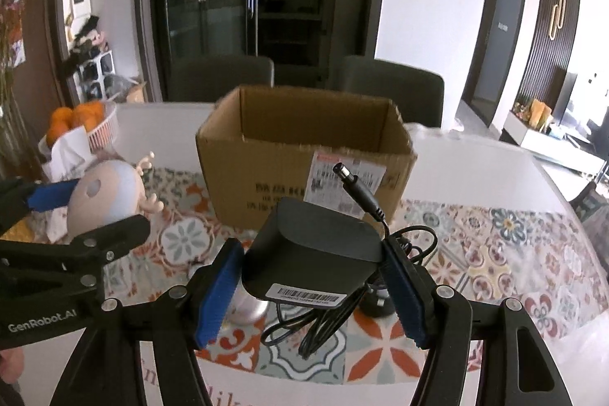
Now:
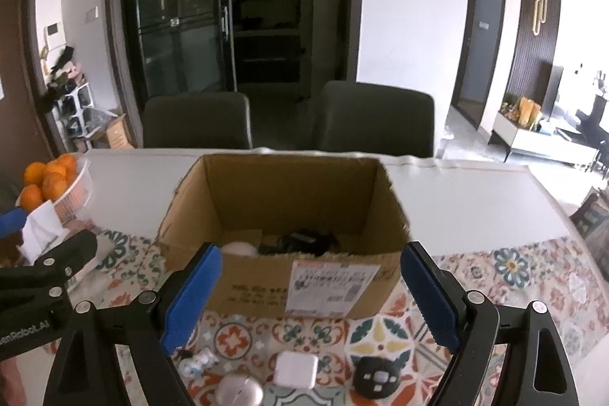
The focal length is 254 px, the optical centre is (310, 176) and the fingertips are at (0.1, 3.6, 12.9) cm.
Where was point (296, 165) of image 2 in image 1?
[319, 100]
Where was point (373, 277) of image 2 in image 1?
[380, 182]
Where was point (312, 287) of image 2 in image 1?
[326, 189]
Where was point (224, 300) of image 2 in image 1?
[243, 208]
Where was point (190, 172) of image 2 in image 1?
[226, 98]
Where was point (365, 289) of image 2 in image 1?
[372, 196]
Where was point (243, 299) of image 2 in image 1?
[262, 206]
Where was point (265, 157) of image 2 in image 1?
[293, 92]
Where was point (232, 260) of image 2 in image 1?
[259, 147]
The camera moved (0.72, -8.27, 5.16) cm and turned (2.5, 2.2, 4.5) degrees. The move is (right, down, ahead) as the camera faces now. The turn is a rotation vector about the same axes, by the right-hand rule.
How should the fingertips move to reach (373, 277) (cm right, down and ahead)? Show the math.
Same point in image 1: (380, 182)
Lens distortion: too large to triangulate
Estimated depth ≈ 21.1 cm
Right of the camera ≈ 5.7 cm
Down from the camera ≈ 9.1 cm
From the fingertips = (right, down, depth) - fingertips = (5.7, 9.1, 21.1) - (0.1, 3.6, 12.9) = (5.6, 5.5, 8.2) cm
Would closing now pinch that exact spot? no
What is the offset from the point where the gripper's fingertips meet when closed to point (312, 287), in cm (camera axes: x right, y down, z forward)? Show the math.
Same point in image 1: (326, 189)
Lens distortion: too large to triangulate
Estimated depth ≈ 22.2 cm
Right of the camera ≈ 0.1 cm
Down from the camera ≈ 10.4 cm
From the fingertips = (right, down, depth) - fingertips = (0.1, 10.4, 22.2) - (0.1, 3.6, 12.9) = (0.0, 6.8, 9.3) cm
Would closing now pinch that exact spot? no
